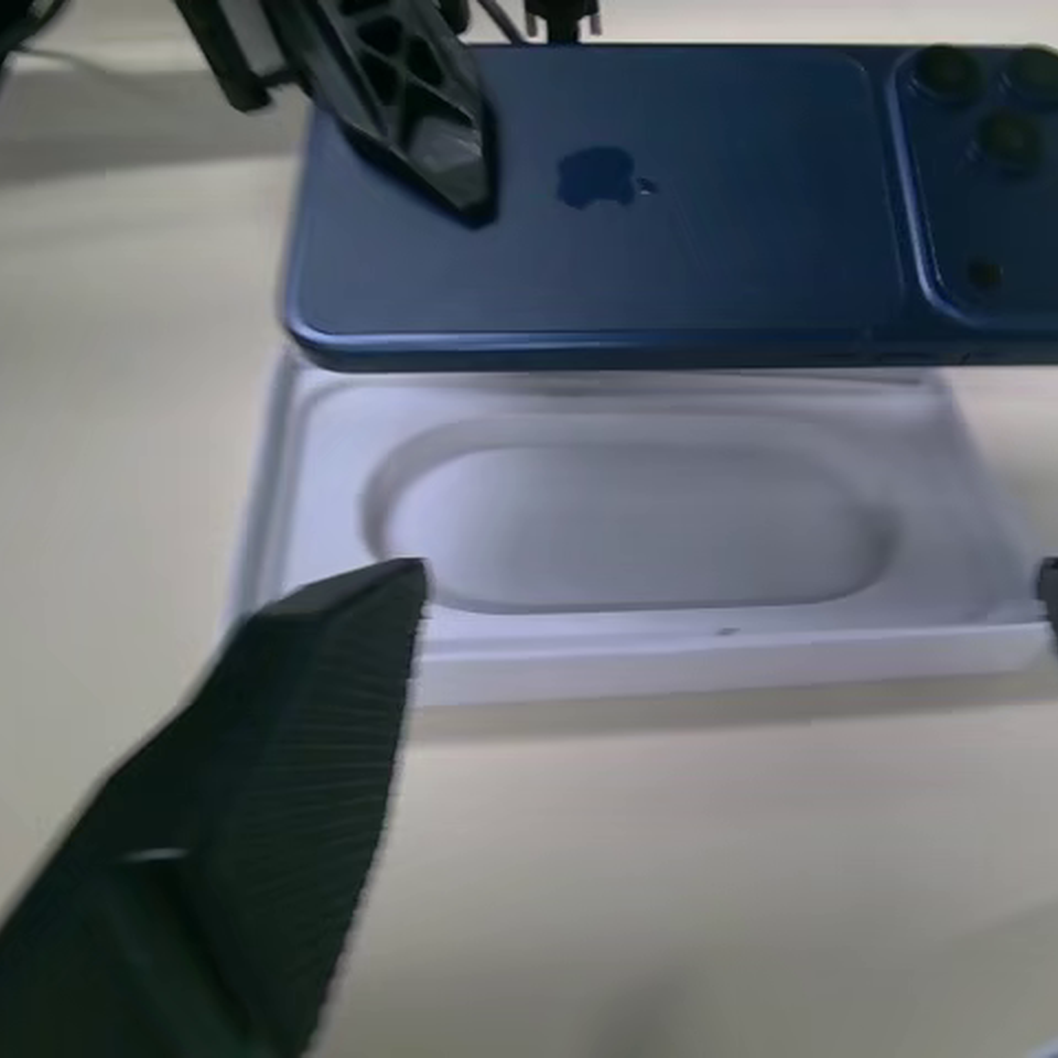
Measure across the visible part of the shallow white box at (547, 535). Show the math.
Actual size ≈ 18.8 cm
Opposite edges: (247, 528), (1029, 547)
Apparent size = sqrt((1029 - 247)^2 + (547 - 528)^2) = 782 px
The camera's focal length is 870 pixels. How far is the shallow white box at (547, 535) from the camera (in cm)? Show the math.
Distance = focal length * actual size / apparent size = 870 * 18.8 / 782 = 20.9 cm
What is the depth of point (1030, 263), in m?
0.160
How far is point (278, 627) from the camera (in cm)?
7.5
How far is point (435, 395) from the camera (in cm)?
23.1
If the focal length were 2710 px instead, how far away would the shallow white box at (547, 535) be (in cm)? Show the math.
Distance = focal length * actual size / apparent size = 2710 * 18.8 / 782 = 65.2 cm
